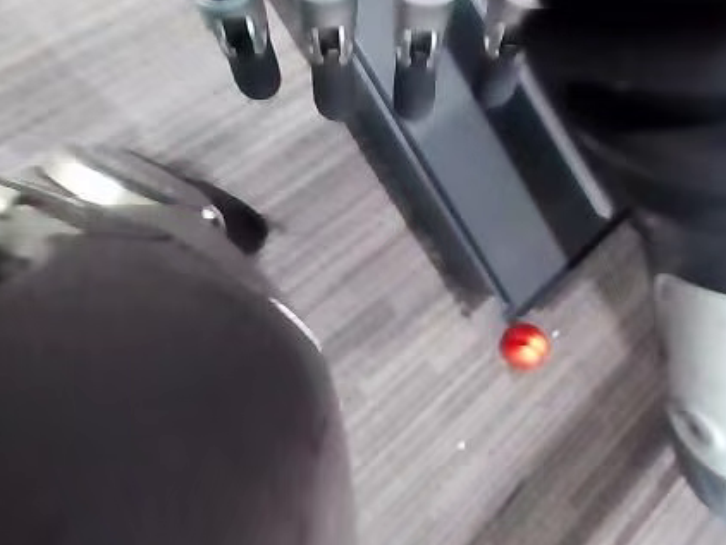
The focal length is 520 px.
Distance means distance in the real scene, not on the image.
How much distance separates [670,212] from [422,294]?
0.615 m

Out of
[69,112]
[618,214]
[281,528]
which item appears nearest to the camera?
[281,528]

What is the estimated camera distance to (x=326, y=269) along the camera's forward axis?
0.652 metres

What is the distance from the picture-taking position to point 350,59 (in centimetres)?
15.1

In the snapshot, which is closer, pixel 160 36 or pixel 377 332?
pixel 160 36

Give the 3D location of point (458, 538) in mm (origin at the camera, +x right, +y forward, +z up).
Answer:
(134, 743, -365)

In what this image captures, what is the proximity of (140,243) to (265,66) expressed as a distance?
0.110 m

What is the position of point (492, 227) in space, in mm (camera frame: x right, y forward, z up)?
(145, 566, 50)

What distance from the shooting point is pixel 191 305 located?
0.186m

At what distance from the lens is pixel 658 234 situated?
98 mm

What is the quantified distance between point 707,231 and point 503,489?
2.500 ft

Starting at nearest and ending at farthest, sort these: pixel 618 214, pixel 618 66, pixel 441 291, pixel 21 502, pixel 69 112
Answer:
pixel 618 66, pixel 21 502, pixel 69 112, pixel 618 214, pixel 441 291

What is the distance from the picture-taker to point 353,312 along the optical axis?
2.195 ft

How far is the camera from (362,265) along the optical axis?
668mm

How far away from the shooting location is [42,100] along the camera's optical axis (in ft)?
1.742

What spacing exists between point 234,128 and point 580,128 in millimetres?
559

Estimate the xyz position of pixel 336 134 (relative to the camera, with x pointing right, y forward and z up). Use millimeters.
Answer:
(-32, 642, 173)

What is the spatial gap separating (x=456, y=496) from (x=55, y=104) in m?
0.681

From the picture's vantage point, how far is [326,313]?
0.657 m

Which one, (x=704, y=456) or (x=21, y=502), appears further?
(x=704, y=456)

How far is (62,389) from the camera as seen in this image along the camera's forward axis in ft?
0.423

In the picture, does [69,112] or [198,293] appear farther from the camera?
[69,112]

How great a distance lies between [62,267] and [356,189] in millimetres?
502
